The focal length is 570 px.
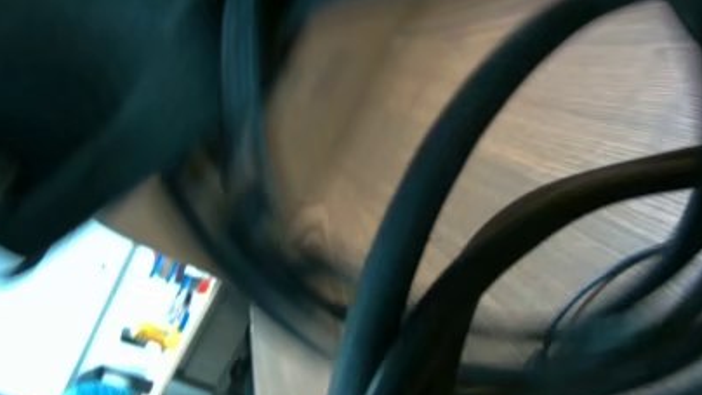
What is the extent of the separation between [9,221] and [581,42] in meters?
0.415

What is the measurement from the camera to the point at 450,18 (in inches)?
27.97

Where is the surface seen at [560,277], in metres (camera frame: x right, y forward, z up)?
(0.121, 0.330, -0.047)

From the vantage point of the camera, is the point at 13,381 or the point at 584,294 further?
the point at 13,381

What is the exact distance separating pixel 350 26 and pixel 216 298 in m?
1.477

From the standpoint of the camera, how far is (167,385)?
6.932 ft

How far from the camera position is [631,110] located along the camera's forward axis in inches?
13.52

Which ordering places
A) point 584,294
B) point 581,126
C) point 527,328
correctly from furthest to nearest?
1. point 581,126
2. point 527,328
3. point 584,294

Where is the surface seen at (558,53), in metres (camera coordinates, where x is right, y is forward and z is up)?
(0.160, 0.448, 0.111)

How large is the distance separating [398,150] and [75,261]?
216.6 centimetres

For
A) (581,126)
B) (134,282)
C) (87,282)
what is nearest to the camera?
(581,126)

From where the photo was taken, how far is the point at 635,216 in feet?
0.994

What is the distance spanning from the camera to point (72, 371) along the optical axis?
2.389m

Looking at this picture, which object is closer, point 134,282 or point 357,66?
point 357,66

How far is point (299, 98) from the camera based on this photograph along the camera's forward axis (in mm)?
926

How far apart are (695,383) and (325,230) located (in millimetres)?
579

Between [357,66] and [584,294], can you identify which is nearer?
[584,294]

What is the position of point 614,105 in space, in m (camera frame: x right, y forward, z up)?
(0.163, 0.360, 0.057)

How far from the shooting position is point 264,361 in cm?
76.0

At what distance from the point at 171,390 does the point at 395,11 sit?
1.979 metres

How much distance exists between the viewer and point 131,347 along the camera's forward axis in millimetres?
2253

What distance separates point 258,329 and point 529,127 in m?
0.581

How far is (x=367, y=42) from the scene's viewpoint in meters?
0.913
